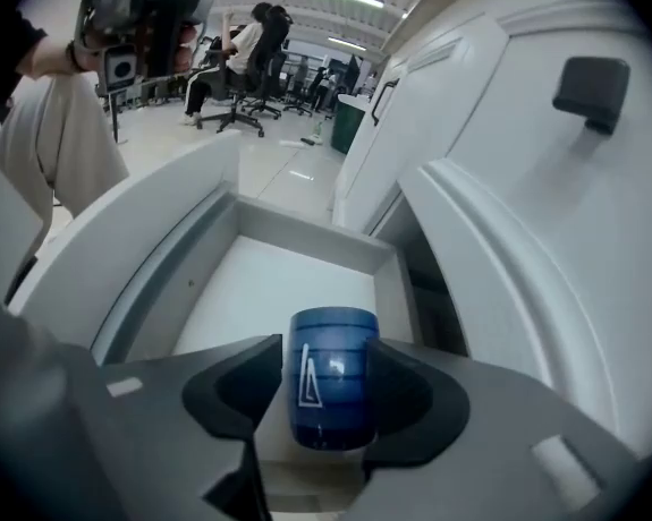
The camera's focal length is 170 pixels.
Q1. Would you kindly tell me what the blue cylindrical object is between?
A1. It is between the two dark fingers of the gripper.

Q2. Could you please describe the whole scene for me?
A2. A gripper with dark fingers holds a blue cylindrical object with a white mark over an open, pale drawer in white furniture. Behind it is a bright room with office chairs, a seated person and a shiny pale floor. At the left, someone in light trousers is holding a device.

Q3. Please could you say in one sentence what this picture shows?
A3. The picture shows a gripper holding a blue cylindrical item at an open white drawer, with people and office chairs in the room beyond.

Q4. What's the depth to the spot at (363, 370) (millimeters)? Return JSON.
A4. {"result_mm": 89}

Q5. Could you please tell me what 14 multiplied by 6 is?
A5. 14 multiplied by 6 is 84.

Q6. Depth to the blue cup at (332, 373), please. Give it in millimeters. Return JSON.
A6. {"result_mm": 86}

